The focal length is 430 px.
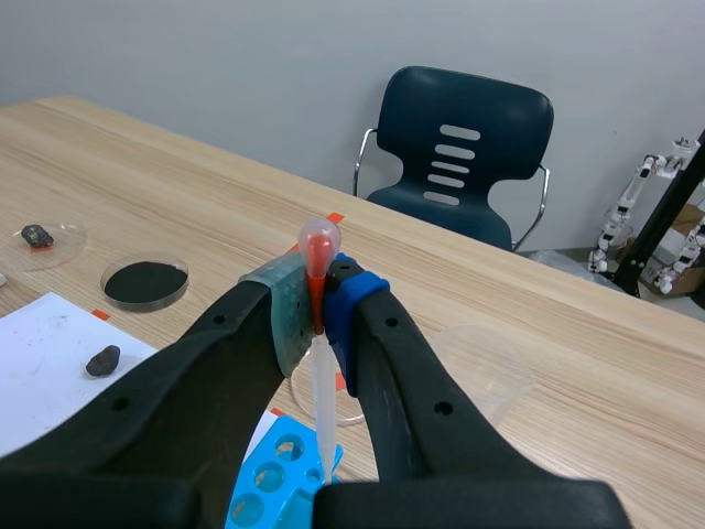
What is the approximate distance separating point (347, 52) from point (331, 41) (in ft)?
0.170

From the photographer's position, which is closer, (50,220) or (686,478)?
(686,478)

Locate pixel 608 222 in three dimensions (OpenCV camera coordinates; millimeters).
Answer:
(968, -157, 1659)

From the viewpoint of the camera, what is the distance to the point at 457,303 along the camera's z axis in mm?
523

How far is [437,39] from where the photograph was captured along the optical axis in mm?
1165

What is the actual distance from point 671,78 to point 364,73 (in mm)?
1002

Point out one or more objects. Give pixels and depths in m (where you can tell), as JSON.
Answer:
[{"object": "blue rack", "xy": [283, 479], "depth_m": 0.261}, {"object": "clear dropper", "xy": [321, 238]}]

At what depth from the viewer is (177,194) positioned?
0.631m

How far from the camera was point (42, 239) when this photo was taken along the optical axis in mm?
496

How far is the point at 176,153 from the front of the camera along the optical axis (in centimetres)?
73.1

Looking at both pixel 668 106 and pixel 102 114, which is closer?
pixel 102 114

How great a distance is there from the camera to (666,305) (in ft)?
5.810

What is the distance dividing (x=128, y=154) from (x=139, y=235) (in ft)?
0.777

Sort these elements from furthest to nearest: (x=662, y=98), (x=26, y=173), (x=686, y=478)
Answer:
(x=662, y=98), (x=26, y=173), (x=686, y=478)

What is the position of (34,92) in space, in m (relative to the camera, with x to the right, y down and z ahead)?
(-0.834, -0.438, 1.092)

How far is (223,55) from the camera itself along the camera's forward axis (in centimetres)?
110.5

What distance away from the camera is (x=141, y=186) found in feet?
2.078

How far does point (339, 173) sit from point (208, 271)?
0.921 m
